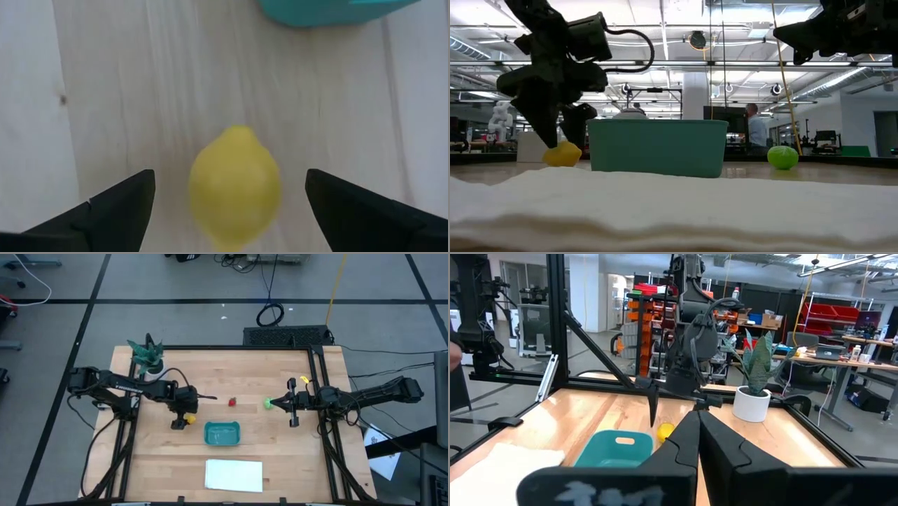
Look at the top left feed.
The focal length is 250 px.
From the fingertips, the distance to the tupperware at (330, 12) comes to 0.09 m.
